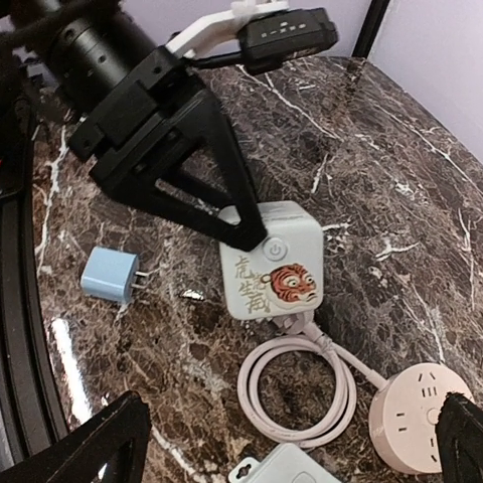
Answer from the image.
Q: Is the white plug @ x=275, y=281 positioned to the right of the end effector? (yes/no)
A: no
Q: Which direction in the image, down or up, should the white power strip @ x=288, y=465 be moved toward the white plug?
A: up
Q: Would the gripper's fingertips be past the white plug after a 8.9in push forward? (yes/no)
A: yes
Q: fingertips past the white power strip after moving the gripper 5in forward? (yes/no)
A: yes
